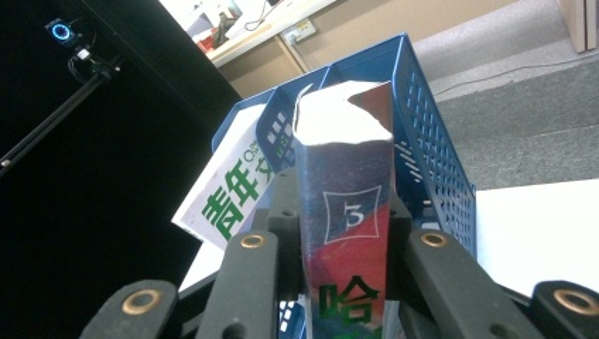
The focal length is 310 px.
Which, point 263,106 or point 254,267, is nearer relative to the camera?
point 254,267

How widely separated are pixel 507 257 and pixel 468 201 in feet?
0.26

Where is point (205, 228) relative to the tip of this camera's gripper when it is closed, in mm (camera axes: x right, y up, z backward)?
(-118, -61, -246)

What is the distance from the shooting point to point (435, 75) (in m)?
1.75

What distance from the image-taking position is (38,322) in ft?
3.69

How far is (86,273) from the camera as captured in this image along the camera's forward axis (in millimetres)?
1255

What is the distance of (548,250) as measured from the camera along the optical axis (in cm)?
35.0

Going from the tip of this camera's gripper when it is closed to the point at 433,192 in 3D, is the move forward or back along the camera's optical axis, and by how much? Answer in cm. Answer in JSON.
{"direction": "forward", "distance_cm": 17.4}

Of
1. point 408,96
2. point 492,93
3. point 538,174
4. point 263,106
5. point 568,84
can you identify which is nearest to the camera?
point 408,96

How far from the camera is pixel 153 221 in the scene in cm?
148.9

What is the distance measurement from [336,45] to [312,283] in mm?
1660

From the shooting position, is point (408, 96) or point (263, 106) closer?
point (408, 96)

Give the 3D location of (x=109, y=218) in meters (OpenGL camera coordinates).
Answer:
(-0.834, -0.211, -1.342)

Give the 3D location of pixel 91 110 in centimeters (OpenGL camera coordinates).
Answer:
(-90.1, 25.8, -132.0)

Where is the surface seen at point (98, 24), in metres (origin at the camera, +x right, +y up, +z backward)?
(-0.861, 0.625, -1.304)

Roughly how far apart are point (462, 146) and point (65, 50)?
1734mm

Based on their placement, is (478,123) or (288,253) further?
(478,123)

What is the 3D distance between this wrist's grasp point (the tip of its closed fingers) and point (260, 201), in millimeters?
303

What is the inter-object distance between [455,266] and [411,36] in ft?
5.28

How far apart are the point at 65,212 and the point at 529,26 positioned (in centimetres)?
233.5

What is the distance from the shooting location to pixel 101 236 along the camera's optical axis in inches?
51.55

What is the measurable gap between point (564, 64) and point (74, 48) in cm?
207.7

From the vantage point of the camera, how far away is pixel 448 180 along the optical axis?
0.34m

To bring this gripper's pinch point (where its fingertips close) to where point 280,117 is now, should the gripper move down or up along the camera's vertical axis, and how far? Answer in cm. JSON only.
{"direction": "up", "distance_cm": 7.2}

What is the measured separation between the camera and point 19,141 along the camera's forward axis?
112.3 centimetres

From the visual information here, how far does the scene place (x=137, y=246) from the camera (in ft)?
4.67

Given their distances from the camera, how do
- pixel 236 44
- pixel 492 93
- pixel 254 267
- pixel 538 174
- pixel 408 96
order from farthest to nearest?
pixel 236 44, pixel 492 93, pixel 538 174, pixel 408 96, pixel 254 267
